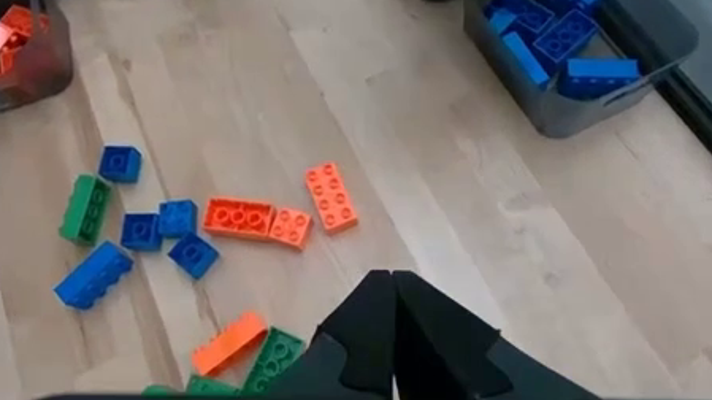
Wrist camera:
The distance between the lens and the surface at (154, 3) is 618 mm.
Comparing the surface at (251, 83) with the surface at (452, 276), the nearer to the camera is the surface at (452, 276).
Of the surface at (216, 135) and the surface at (306, 391), the shallower in depth is the surface at (306, 391).
From the viewpoint of this photo, the surface at (465, 253) is 476 mm away.
The distance separating the surface at (452, 276) and the surface at (251, 83) is roughly 299 mm.
In camera coordinates, the surface at (474, 243) has a depth of 478 mm.
The segment joining the surface at (474, 243) and the surface at (465, 253) has a length of 13 mm.
